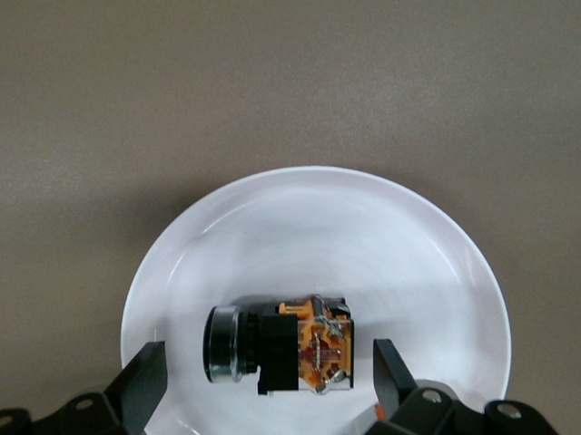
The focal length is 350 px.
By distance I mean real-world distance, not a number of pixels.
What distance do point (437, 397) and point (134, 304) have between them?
13.6 cm

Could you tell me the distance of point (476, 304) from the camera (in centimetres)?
16.9

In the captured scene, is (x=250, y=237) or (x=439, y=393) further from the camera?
(x=250, y=237)

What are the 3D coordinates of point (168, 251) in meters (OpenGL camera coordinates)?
(-0.059, -0.016, -0.168)

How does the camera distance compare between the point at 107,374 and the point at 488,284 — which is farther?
the point at 107,374

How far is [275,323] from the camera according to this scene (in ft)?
0.53

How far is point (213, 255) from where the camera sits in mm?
174

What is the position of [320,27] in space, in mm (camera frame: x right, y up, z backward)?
(13, 88, -160)

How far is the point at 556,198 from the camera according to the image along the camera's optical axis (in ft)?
0.55

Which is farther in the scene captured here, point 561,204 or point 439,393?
point 561,204

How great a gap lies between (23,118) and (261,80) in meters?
0.12

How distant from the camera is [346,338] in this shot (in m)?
0.16

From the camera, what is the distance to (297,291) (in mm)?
178

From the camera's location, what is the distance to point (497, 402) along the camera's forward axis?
0.326ft

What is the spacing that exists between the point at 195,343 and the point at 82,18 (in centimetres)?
16.7

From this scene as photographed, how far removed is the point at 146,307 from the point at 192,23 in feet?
0.45

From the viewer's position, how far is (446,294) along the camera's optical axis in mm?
173
